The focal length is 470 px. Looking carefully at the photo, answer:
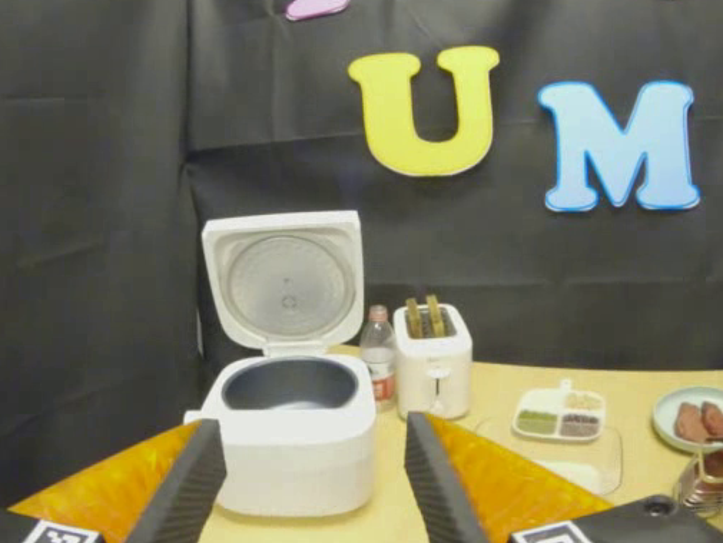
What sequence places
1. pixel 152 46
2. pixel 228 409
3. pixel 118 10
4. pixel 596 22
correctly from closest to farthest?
pixel 228 409, pixel 596 22, pixel 118 10, pixel 152 46

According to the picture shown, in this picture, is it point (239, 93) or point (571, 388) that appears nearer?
point (571, 388)

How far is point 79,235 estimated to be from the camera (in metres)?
0.937

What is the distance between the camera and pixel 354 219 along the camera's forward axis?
70.1cm

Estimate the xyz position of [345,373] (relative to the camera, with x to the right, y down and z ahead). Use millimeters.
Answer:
(-23, 186, 715)

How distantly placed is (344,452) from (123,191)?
36.88 inches

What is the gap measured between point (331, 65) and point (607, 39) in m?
0.691

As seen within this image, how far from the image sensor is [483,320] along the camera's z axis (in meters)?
1.104

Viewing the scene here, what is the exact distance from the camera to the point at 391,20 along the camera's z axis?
964mm

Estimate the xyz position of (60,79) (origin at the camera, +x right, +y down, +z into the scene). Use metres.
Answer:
(-0.707, -0.502, 0.816)

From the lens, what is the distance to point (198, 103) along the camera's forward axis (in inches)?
48.00

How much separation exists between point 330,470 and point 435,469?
1.519 feet

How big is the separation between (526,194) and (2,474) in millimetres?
1423

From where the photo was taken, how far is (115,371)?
41.40 inches

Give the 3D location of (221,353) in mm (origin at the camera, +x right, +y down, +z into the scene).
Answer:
(-439, 303, 1386)

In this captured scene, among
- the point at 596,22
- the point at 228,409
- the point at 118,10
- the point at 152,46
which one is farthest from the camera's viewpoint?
the point at 152,46

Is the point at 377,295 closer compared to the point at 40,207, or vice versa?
the point at 40,207

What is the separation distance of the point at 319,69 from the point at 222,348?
3.227 feet

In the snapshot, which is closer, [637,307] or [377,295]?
[637,307]

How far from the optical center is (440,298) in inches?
44.19

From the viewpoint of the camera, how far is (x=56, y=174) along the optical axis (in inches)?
33.78

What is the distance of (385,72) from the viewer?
3.255 feet

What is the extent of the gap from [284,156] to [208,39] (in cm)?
53.7
